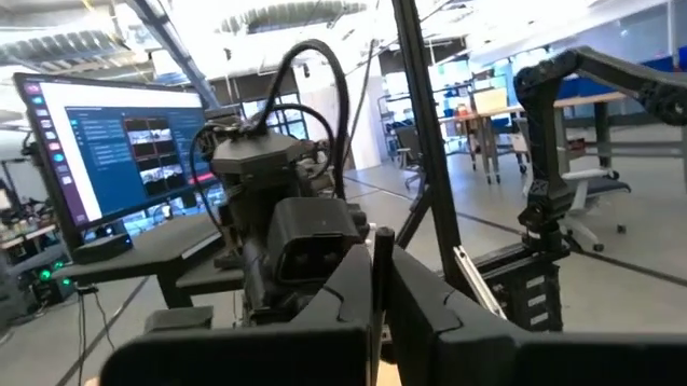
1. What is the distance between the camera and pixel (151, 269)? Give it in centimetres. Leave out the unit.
98.9
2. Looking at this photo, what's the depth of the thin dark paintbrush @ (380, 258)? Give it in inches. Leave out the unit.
3.7
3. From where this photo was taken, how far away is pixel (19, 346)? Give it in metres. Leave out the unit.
2.845
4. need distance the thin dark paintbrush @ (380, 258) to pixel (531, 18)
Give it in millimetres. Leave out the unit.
5822
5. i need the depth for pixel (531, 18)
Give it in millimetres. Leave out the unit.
4739
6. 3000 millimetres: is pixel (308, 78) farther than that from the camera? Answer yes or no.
Yes.
